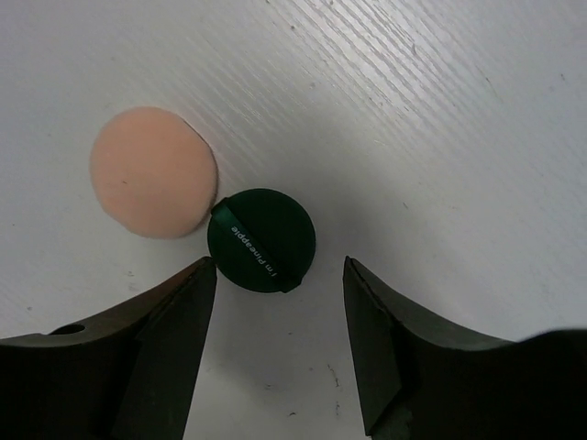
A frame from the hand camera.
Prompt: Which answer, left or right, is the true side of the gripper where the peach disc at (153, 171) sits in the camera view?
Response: Left

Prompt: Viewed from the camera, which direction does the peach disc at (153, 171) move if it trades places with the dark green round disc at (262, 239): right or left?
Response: Right

